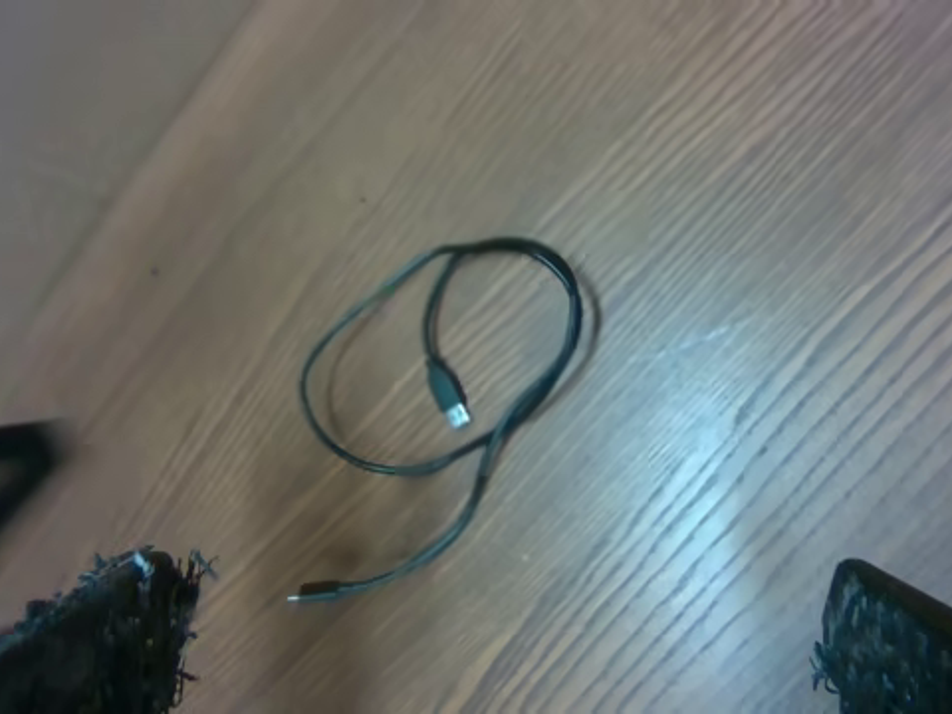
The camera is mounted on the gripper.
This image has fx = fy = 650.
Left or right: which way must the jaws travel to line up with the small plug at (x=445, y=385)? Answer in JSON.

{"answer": "left"}

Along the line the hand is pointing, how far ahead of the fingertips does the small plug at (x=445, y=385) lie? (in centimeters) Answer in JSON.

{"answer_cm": 28.7}

